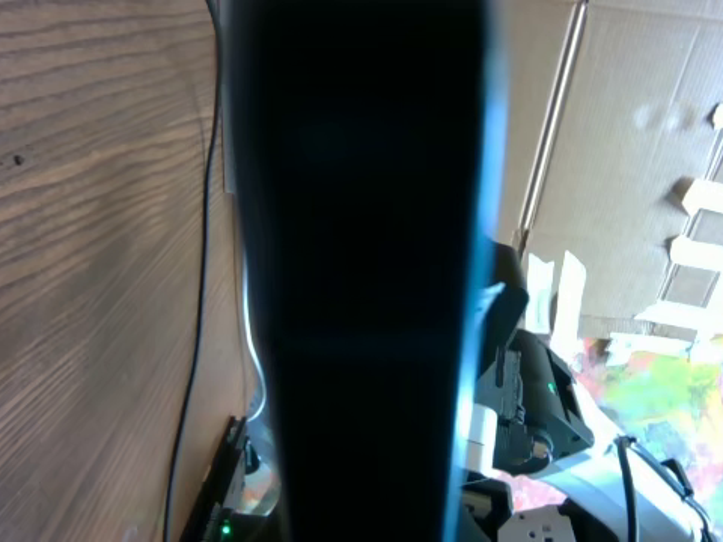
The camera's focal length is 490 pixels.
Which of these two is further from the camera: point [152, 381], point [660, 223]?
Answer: point [660, 223]
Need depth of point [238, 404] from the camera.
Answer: 62.1 centimeters
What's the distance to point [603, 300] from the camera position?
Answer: 98.8 centimeters
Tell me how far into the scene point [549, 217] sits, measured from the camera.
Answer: 91.2 centimeters
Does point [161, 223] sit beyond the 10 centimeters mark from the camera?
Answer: yes
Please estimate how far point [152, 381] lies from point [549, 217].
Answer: 77.3 centimeters
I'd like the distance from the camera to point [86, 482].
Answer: 27.7 centimeters
